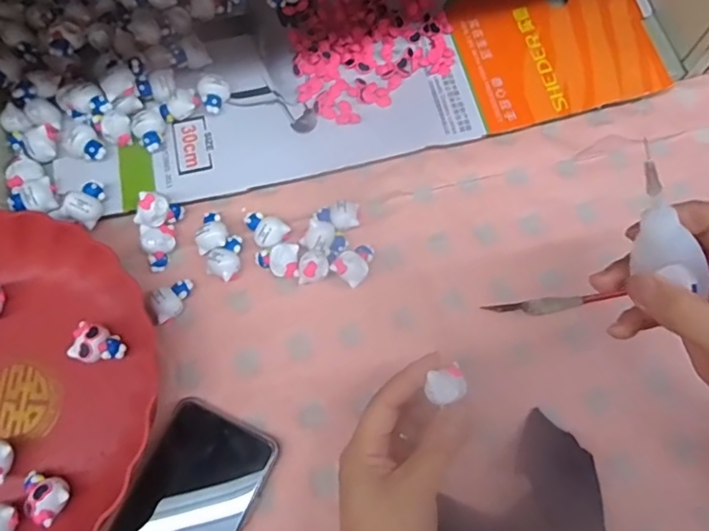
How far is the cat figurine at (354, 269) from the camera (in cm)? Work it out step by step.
Edges: (369, 245), (341, 278)
Real size: about 3.2 cm
Apparent size = sqrt((369 - 341)^2 + (278 - 245)^2) = 43 px
Focal length: about 520 px
Depth = focal length * real size / apparent size = 520 * 3.2 / 43 = 38.7 cm
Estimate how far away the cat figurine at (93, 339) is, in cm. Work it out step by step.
Edges: (67, 349), (127, 349)
Real size: about 4.3 cm
Apparent size = 127 - 67 = 60 px
Depth = focal length * real size / apparent size = 520 * 4.3 / 60 = 37.3 cm
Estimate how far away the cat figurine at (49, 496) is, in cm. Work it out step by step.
Edges: (43, 473), (43, 527)
Real size: about 3.5 cm
Apparent size = 527 - 473 = 54 px
Depth = focal length * real size / apparent size = 520 * 3.5 / 54 = 33.7 cm
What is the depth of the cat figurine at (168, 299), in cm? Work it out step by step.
Edges: (148, 305), (194, 285)
Real size: about 3.7 cm
Apparent size = sqrt((194 - 148)^2 + (305 - 285)^2) = 50 px
Depth = focal length * real size / apparent size = 520 * 3.7 / 50 = 38.5 cm
